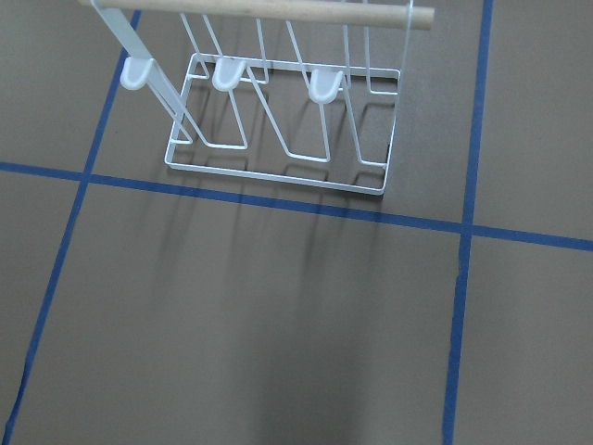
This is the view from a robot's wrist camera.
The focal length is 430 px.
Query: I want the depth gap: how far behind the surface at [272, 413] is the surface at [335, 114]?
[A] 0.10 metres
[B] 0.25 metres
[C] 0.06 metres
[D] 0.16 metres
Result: [C] 0.06 metres
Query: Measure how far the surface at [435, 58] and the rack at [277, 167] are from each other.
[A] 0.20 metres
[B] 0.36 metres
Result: [A] 0.20 metres
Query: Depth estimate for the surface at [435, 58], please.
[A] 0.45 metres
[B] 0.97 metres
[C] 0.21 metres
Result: [A] 0.45 metres
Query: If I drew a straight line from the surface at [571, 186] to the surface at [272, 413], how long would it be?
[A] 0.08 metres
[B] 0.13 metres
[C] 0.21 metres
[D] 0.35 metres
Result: [D] 0.35 metres
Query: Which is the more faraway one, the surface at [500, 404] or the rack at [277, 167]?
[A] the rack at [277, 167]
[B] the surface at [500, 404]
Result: [A] the rack at [277, 167]
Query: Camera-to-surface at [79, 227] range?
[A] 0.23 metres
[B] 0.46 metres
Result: [B] 0.46 metres
